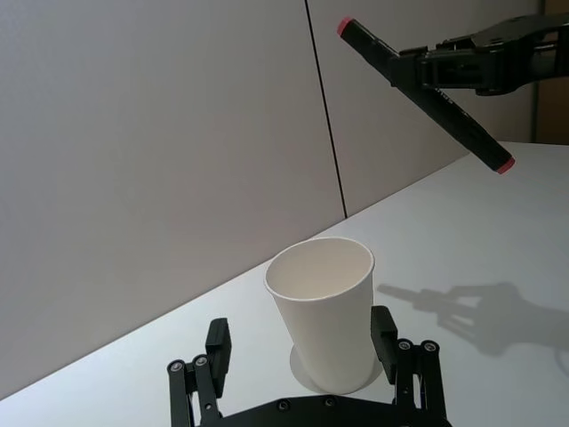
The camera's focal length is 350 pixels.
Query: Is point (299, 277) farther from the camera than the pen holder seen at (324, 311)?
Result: Yes
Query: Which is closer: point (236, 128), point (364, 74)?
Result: point (236, 128)
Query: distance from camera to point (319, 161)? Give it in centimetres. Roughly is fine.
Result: 53
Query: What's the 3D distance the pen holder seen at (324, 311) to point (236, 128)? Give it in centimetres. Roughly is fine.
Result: 28
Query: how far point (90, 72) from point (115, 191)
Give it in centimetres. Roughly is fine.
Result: 13
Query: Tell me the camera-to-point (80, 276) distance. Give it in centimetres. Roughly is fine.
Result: 39
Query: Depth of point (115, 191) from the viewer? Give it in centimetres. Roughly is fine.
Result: 39
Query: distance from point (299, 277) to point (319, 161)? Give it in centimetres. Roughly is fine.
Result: 25
